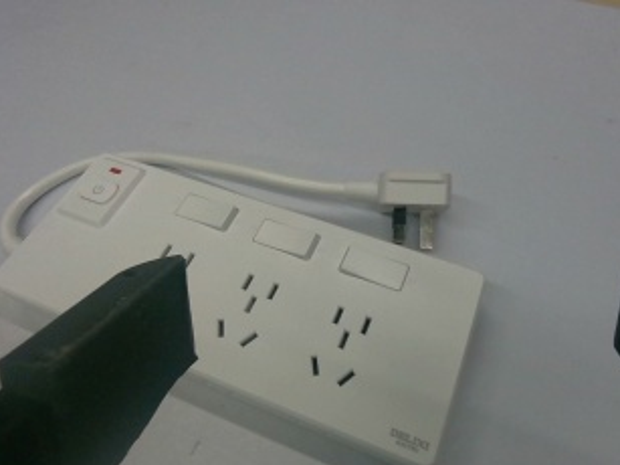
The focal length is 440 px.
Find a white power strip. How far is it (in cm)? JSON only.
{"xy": [334, 314], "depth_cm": 18.9}
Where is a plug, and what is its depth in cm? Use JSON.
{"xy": [412, 191], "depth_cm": 21.1}
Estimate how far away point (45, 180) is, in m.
0.256
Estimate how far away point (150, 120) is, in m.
0.288
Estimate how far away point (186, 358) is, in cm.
8.6
